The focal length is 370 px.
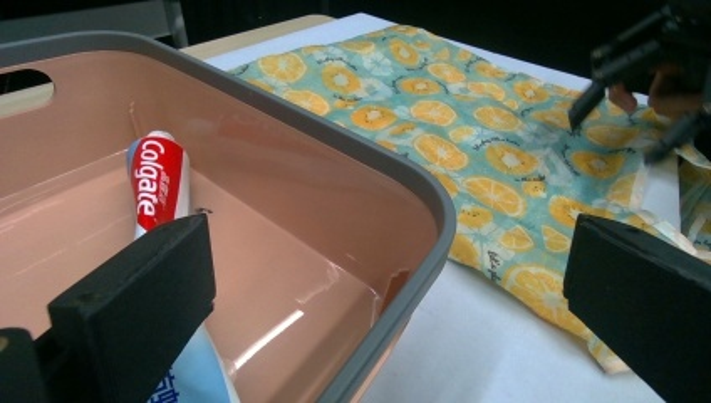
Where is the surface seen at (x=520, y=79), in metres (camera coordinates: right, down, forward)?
(0.206, -0.153, 0.453)

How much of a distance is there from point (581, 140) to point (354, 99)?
0.753ft

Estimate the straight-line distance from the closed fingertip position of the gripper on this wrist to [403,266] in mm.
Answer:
75

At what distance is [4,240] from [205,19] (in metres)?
1.70

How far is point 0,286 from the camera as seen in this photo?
19.4cm

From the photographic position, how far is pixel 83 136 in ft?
0.83

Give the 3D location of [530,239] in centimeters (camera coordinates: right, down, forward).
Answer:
(12.2, 2.6, 25.2)

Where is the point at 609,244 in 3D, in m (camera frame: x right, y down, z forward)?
(0.052, 0.009, 0.074)

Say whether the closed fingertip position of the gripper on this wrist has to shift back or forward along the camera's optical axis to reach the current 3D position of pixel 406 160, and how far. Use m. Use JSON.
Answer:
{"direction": "forward", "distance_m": 0.047}

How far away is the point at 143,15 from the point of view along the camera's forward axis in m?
1.44

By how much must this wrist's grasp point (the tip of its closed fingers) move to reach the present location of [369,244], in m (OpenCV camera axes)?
(-0.002, 0.016, 0.084)

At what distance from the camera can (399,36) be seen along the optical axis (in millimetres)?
487

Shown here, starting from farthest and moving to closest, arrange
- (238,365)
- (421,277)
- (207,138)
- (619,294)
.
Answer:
(207,138) → (238,365) → (421,277) → (619,294)

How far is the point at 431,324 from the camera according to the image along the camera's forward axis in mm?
202

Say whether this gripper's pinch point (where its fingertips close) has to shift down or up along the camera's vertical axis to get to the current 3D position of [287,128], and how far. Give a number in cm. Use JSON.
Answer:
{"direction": "up", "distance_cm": 4.6}

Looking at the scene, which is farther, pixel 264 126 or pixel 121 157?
pixel 121 157

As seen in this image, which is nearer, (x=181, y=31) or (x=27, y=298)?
(x=27, y=298)

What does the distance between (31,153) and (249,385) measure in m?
0.21

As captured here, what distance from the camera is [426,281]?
0.12m

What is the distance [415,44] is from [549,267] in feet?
1.17

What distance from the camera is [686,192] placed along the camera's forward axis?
31.9cm

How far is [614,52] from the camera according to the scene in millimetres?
305

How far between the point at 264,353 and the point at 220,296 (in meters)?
0.04

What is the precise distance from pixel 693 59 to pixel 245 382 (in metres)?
0.37

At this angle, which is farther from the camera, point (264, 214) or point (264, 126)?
point (264, 214)

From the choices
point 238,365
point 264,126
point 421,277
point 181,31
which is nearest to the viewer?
point 421,277

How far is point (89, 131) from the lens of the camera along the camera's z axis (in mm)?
254
